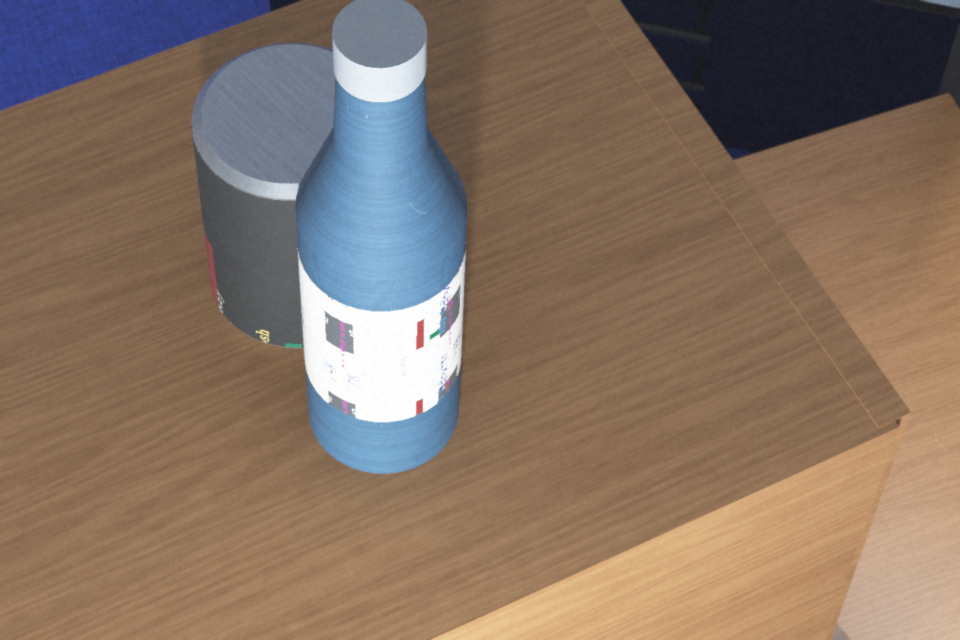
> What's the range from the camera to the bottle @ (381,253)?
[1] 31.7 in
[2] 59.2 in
[1] 31.7 in
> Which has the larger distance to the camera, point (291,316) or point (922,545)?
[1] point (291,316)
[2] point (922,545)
[2] point (922,545)
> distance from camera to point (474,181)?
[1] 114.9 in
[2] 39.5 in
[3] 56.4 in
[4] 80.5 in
[2] 39.5 in
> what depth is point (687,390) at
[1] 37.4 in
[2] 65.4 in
[1] 37.4 in
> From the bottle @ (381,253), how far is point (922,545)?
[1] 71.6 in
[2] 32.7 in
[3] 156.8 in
[2] 32.7 in
